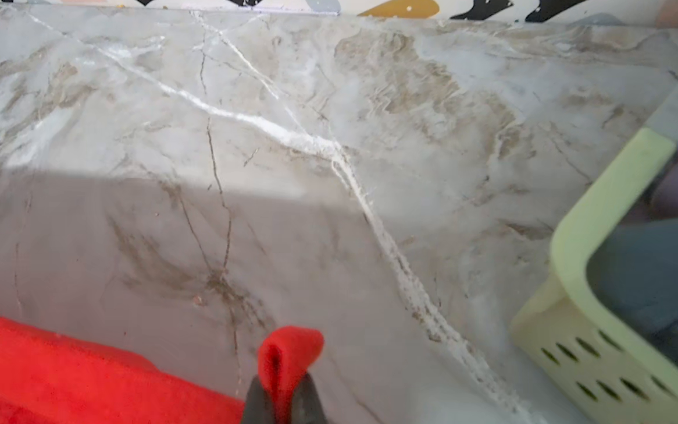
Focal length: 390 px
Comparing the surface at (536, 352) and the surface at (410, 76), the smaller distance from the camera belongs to the surface at (536, 352).
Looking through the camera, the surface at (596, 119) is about two hundred forty-three millimetres away.
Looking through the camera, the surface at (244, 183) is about two hundred thirty-four millimetres away.
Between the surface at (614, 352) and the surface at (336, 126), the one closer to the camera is the surface at (614, 352).
